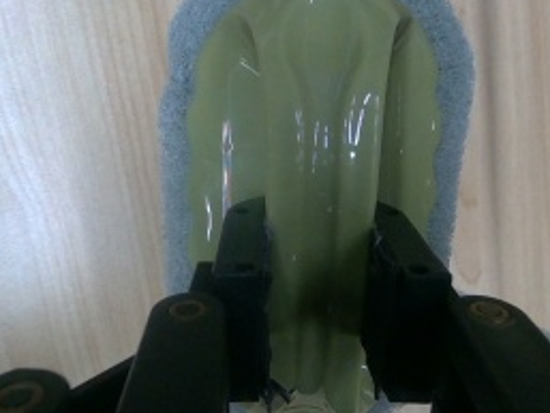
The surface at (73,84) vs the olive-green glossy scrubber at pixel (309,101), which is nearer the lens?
The olive-green glossy scrubber at pixel (309,101), by the look of it.

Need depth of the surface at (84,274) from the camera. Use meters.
Roughly 0.201 m from the viewpoint.

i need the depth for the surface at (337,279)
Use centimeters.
I'd say 9.4 cm.

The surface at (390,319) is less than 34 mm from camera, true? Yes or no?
no

